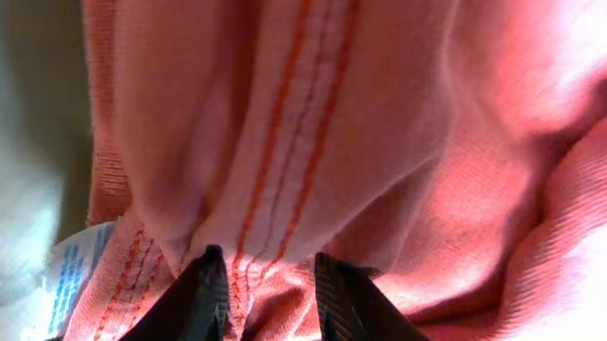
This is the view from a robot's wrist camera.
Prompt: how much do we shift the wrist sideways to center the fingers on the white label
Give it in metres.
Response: 0.043 m left

